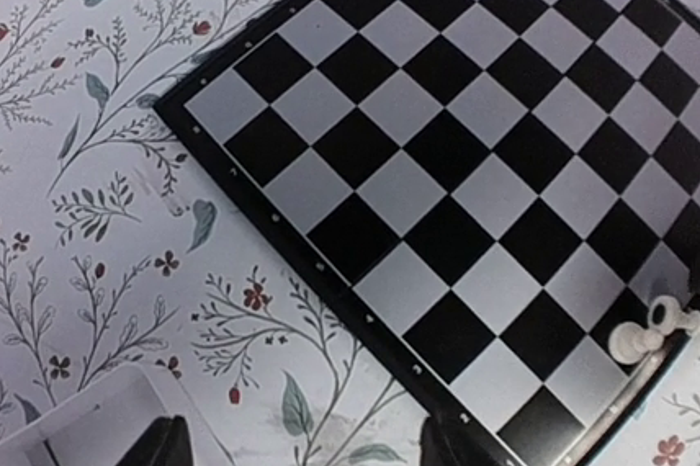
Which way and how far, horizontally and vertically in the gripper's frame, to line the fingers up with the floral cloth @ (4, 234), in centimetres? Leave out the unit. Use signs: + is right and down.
-17.6, 7.8
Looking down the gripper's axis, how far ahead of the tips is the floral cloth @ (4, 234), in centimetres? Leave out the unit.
18.3
